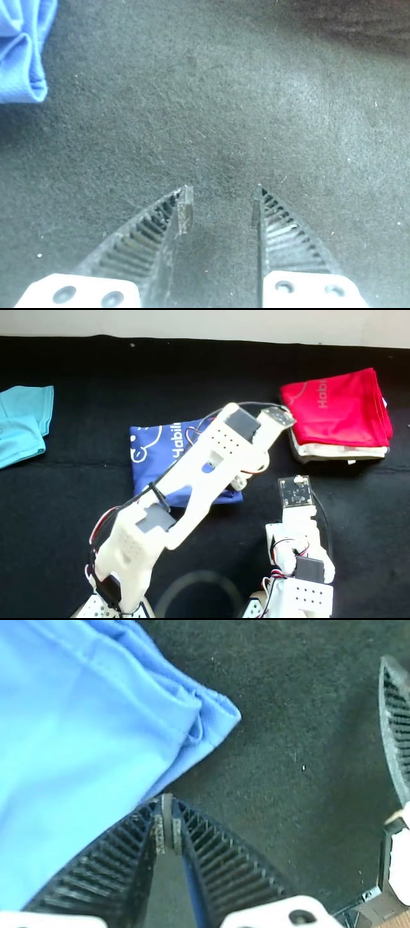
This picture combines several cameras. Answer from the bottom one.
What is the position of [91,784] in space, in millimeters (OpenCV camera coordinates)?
(-58, 5, 186)

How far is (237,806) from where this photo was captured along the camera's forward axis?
0.752ft

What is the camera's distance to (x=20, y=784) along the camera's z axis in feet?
0.608

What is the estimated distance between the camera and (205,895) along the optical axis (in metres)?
0.088

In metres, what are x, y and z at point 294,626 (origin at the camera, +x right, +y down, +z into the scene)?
(0.041, -0.067, 0.162)

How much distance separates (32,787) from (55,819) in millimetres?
22

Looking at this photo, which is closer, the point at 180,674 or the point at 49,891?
the point at 49,891

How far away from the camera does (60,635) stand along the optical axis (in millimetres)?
147

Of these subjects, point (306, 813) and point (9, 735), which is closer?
point (9, 735)

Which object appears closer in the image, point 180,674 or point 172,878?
point 180,674

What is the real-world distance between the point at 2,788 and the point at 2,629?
80 millimetres

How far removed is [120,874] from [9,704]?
11.4 centimetres

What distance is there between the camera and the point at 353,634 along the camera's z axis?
6.64 inches

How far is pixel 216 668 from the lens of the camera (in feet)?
0.558

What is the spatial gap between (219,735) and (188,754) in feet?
0.060

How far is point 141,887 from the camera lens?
104mm

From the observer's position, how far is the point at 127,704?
164 mm

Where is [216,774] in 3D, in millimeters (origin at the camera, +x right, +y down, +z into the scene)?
(7, 0, 213)

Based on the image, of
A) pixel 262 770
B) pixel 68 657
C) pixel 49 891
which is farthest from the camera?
pixel 262 770

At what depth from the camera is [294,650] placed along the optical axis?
169 mm

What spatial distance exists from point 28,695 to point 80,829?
0.245ft

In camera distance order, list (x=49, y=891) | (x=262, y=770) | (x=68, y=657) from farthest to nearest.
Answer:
1. (x=262, y=770)
2. (x=68, y=657)
3. (x=49, y=891)

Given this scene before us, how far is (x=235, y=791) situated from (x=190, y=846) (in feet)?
0.397
